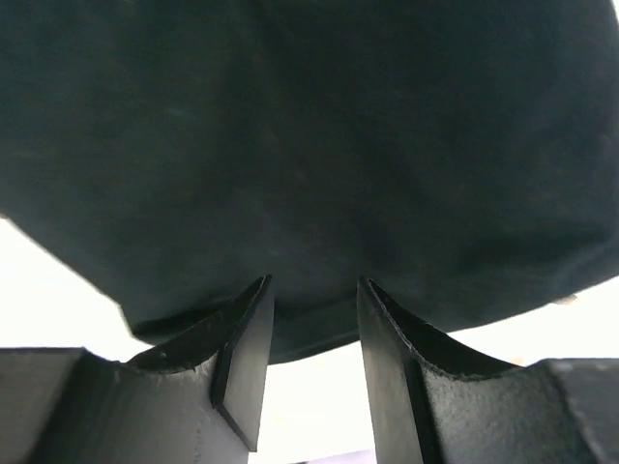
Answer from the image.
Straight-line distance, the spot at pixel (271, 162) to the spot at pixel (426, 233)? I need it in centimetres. 6.9
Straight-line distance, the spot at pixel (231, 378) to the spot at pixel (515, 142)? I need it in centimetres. 11.7
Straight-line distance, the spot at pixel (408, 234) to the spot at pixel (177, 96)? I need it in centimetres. 10.0
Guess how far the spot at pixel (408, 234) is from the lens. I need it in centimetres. 15.7
